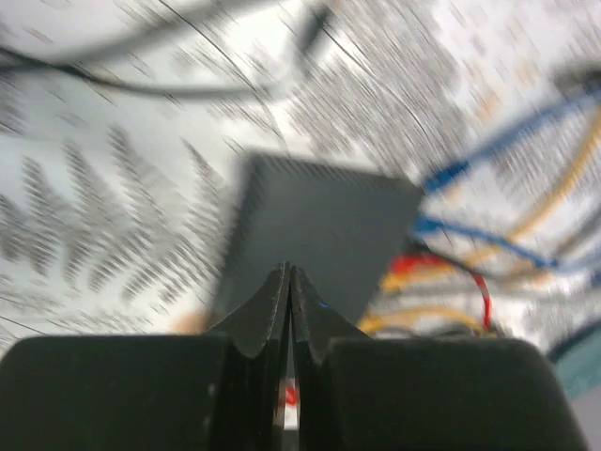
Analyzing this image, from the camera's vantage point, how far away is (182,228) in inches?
7.59

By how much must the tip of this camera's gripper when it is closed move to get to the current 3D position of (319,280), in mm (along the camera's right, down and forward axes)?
(17, 12, 67)

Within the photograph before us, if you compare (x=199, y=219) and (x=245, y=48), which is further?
(x=199, y=219)

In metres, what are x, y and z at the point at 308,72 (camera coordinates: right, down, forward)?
(0.007, -0.072, 0.169)

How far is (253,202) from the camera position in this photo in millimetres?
186

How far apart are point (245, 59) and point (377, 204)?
0.099 meters

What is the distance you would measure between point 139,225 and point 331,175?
101 mm

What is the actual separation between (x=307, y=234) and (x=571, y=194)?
247 mm

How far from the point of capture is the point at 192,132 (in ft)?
0.546

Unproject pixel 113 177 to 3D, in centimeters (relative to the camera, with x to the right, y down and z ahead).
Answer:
(-8.1, -2.3, 16.6)

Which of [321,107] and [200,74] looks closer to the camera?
[200,74]

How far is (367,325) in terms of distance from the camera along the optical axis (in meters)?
0.290

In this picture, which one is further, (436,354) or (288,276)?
(288,276)

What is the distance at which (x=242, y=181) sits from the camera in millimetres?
189

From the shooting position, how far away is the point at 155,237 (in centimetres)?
19.0

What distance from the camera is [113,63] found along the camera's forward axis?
0.463 feet

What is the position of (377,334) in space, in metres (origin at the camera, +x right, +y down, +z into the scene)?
(0.072, 0.091, 0.316)

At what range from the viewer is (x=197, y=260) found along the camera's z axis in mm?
208

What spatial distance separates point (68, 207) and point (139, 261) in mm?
45

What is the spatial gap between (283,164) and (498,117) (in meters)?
0.142

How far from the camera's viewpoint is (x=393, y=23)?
170mm

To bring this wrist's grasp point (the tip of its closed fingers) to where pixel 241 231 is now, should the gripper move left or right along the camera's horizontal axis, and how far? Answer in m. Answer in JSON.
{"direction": "left", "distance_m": 0.026}

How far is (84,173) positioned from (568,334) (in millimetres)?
582

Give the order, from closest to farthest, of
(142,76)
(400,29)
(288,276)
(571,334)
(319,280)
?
(288,276) → (142,76) → (400,29) → (319,280) → (571,334)

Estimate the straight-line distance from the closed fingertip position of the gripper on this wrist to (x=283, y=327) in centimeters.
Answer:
6.6

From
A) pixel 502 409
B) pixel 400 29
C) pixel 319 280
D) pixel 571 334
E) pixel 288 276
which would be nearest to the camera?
pixel 502 409

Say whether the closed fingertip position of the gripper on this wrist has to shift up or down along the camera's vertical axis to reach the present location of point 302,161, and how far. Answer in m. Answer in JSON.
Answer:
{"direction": "up", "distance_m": 0.054}
